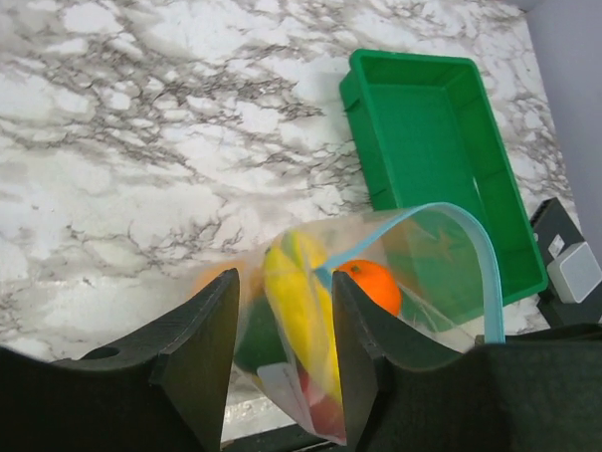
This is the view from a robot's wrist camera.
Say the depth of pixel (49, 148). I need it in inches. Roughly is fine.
15 inches
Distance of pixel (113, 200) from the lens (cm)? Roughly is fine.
39 centimeters
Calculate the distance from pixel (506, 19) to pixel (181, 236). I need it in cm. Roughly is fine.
82 centimeters
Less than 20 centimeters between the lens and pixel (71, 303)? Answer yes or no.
no
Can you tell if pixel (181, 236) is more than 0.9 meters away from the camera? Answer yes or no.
no
